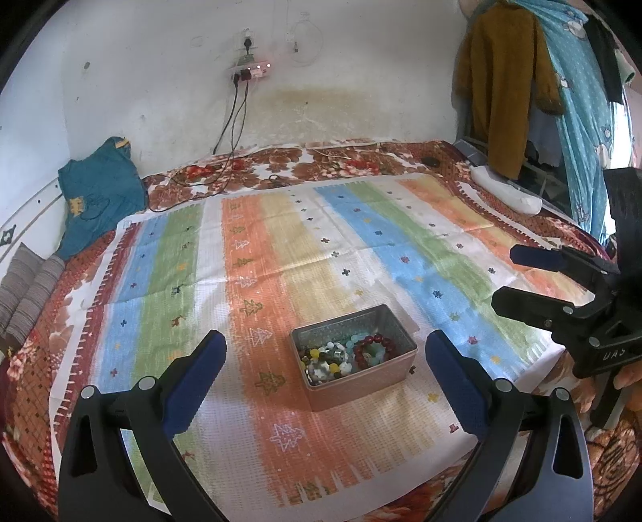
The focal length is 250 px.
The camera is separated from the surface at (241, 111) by 87.4 cm.
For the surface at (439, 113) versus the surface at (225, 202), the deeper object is the surface at (439, 113).
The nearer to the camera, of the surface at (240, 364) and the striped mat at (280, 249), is the surface at (240, 364).
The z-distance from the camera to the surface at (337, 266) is 49.8 cm.
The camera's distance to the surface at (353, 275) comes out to 48.0 cm.
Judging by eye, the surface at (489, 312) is 39.5 cm from the camera.
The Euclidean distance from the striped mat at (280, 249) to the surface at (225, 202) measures 32.9 cm.
